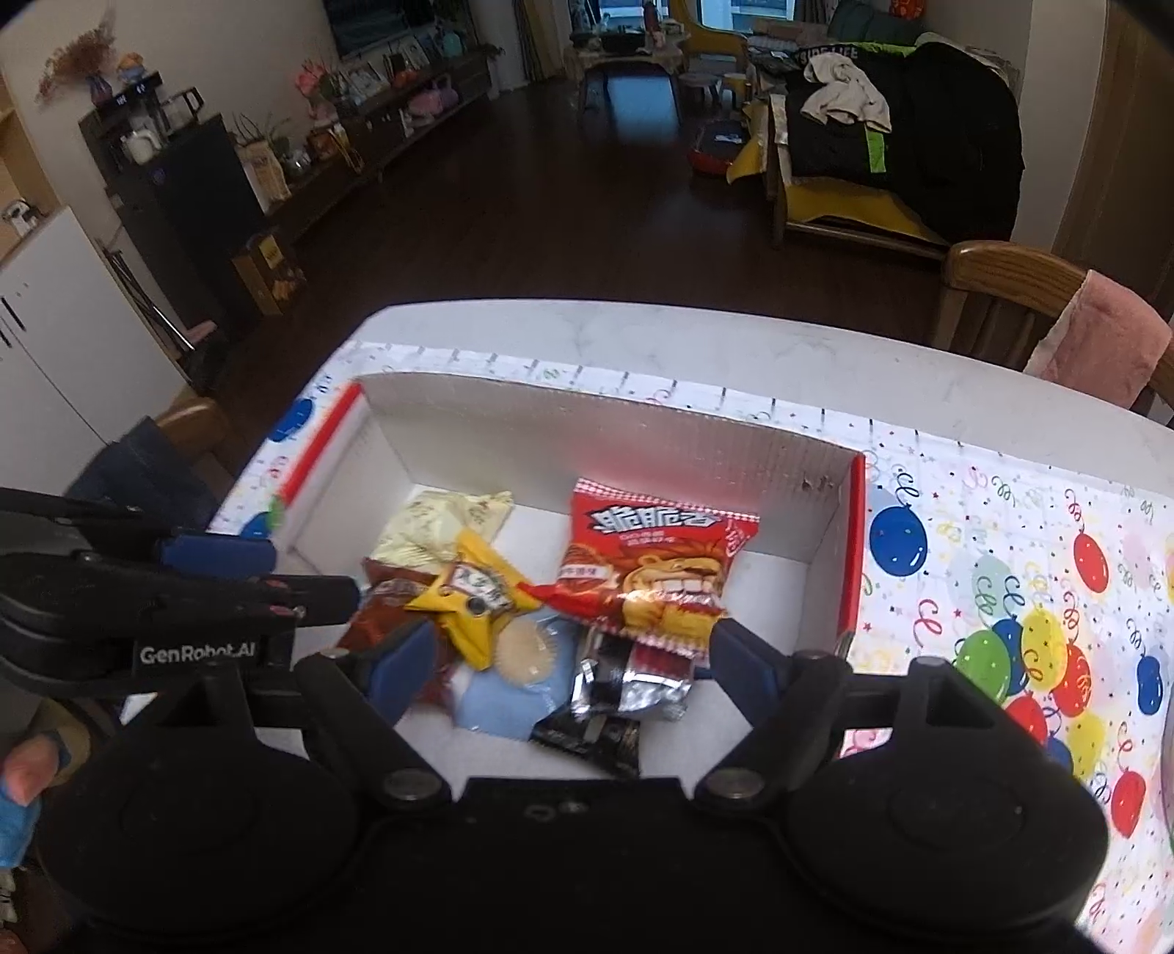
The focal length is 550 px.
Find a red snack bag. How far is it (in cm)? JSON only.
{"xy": [646, 564], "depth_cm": 22.8}
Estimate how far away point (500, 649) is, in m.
0.285
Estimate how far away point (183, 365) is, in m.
1.707
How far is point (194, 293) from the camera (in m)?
1.674
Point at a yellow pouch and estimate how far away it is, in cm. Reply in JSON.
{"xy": [475, 594], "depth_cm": 27.2}
